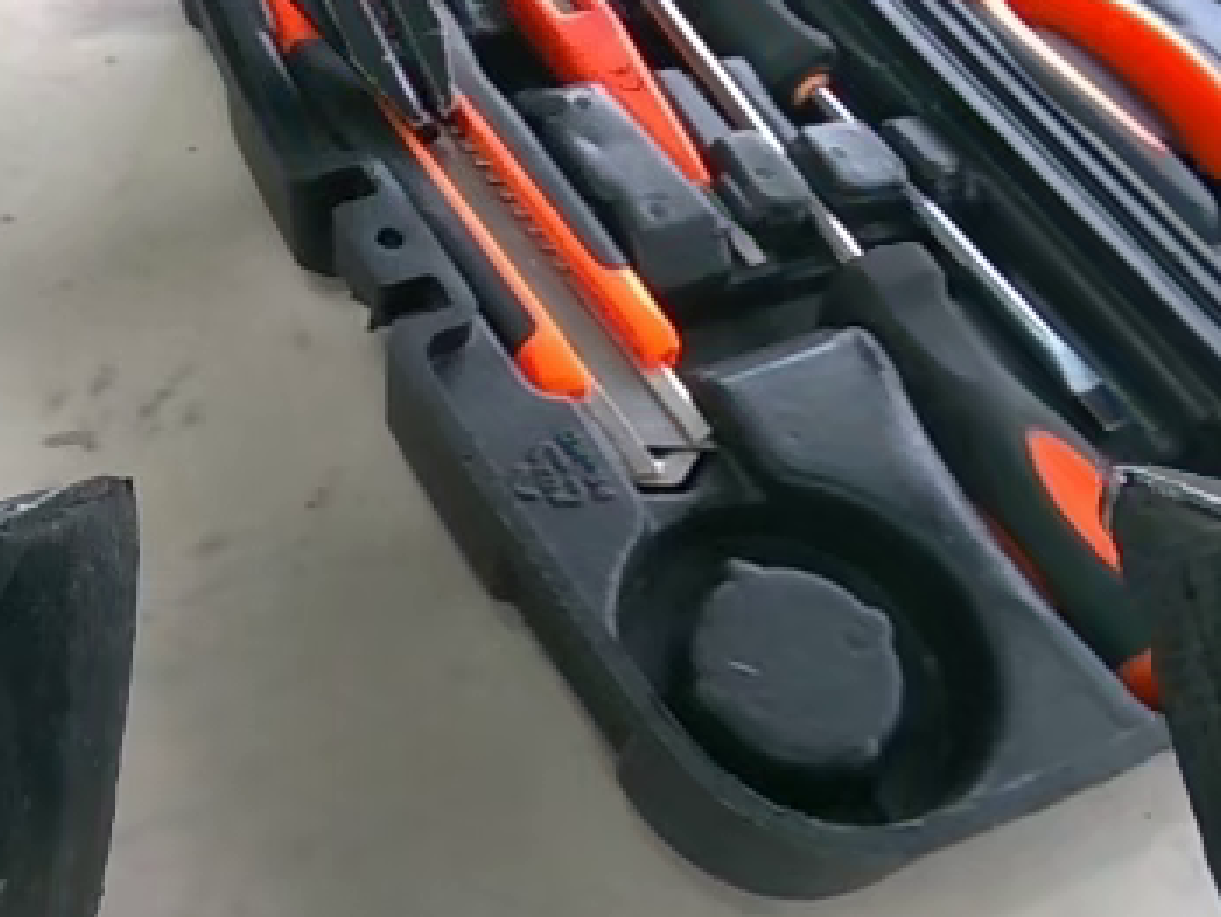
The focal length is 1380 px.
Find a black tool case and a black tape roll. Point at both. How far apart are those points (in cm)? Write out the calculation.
Black tool case: pixel (537, 474), depth ≈ 21.4 cm
Black tape roll: pixel (778, 659), depth ≈ 20.7 cm
Difference across the image ≈ 4.5 cm
Depth difference = 21.4 − 20.7 = 0.7 cm
Distance = √(difference across the image² + depth difference²) = √(4.5² + 0.7²) = 4.6 cm
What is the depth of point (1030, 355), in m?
0.25
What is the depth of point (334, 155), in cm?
24.1
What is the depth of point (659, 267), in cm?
24.8
